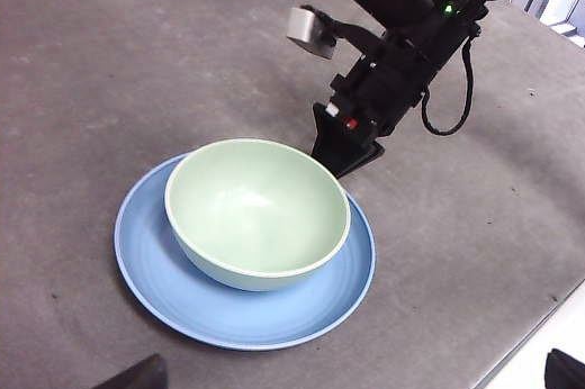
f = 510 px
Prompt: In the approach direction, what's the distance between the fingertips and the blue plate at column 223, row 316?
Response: 245 mm

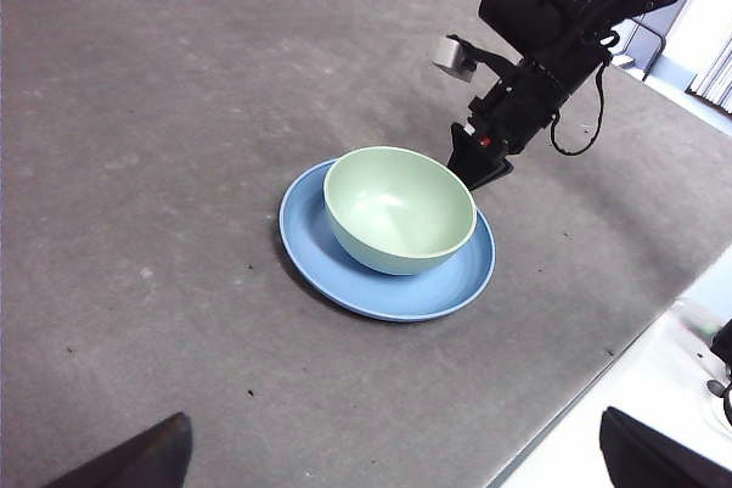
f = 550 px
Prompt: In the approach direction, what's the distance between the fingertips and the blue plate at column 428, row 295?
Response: 352 mm

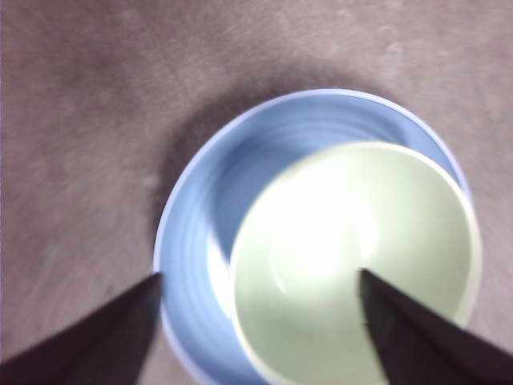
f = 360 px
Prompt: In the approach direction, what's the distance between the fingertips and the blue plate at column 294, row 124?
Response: 111 mm

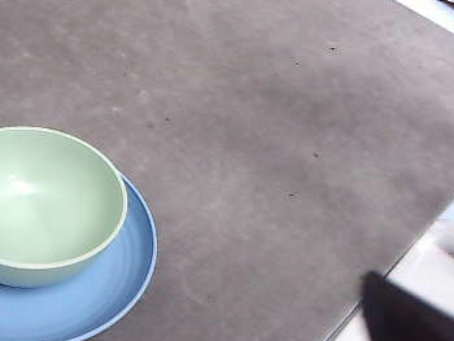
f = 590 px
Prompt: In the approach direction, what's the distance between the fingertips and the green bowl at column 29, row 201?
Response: 324 mm

